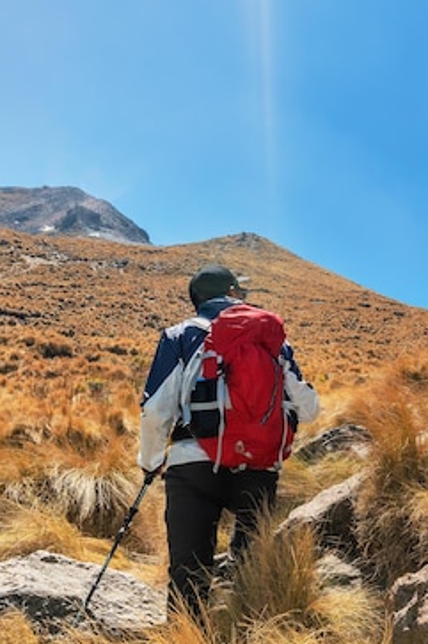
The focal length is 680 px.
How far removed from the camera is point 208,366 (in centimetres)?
387

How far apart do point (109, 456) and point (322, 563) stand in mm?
3545

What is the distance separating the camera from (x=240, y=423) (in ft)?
12.6

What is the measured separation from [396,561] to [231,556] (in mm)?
1046

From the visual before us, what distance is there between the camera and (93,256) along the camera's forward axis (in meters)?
68.4

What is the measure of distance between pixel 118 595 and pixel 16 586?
2.02ft

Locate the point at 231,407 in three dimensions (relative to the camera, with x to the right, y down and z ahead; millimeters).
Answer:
(103, 487, 3841)

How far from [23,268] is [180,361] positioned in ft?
183

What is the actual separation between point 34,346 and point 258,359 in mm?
27153

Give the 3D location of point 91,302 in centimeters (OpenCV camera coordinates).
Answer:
(-868, -132, 4930)

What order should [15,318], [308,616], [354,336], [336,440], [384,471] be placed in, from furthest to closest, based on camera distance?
[354,336]
[15,318]
[336,440]
[384,471]
[308,616]

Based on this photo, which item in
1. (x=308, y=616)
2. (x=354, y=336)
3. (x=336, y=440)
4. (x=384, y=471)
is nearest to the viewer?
(x=308, y=616)

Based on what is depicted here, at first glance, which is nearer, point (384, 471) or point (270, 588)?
point (270, 588)

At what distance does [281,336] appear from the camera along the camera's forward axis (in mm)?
4007

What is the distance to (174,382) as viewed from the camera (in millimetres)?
3983

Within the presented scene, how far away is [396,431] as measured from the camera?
4802 millimetres

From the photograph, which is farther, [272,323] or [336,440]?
[336,440]

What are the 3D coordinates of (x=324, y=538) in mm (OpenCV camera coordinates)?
(758, 1493, 4582)

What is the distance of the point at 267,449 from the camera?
390 centimetres

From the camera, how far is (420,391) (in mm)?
7095

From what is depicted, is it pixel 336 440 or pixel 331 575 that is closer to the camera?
pixel 331 575

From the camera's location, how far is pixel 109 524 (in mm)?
6703

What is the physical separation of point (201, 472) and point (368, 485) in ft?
4.53
